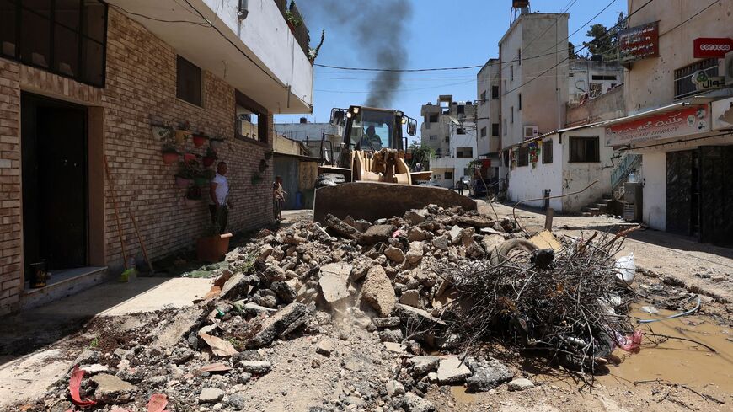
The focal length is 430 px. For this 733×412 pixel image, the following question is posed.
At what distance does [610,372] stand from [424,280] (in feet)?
6.00

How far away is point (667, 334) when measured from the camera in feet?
14.8

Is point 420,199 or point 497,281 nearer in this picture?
point 497,281

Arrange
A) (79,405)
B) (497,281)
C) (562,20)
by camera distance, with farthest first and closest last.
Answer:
1. (562,20)
2. (497,281)
3. (79,405)

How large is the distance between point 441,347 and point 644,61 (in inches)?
530

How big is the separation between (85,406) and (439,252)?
375 cm

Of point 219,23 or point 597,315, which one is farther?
point 219,23

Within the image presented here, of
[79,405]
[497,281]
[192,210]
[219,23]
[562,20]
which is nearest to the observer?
[79,405]

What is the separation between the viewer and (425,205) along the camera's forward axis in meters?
6.90

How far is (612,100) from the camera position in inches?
781

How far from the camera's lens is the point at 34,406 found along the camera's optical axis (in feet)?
9.21

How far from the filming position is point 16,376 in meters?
3.19

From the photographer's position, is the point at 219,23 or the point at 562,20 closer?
the point at 219,23

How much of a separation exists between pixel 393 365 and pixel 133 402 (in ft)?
6.28

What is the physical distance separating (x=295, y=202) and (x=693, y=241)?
50.9ft

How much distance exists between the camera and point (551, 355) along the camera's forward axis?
3.73 meters

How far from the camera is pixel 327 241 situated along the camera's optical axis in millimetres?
5801

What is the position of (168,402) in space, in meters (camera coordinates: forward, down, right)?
(2.89, 1.31, -1.33)

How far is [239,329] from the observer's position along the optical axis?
12.8 feet

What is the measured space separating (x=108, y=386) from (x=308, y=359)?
1.42 meters

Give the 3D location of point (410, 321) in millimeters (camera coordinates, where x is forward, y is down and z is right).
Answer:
(4090, 1093, 419)

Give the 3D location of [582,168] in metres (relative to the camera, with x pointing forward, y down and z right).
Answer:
(18.98, -1.67, 9.50)

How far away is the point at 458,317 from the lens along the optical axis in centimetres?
410
